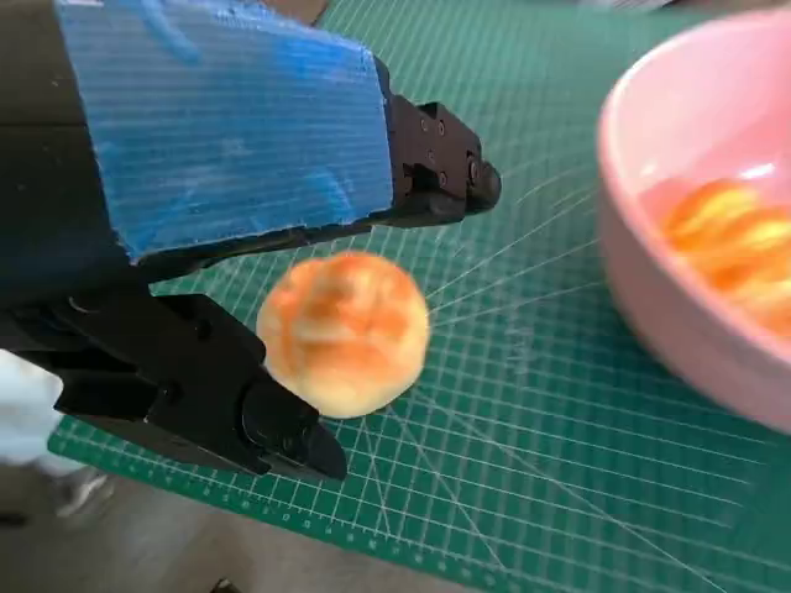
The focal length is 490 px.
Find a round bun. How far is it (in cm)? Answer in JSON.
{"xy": [345, 331], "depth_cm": 19.7}
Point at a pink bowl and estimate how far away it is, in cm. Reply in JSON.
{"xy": [691, 234], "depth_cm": 20.7}
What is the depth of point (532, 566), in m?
0.190
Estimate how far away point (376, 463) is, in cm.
21.4
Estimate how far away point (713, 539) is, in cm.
19.0
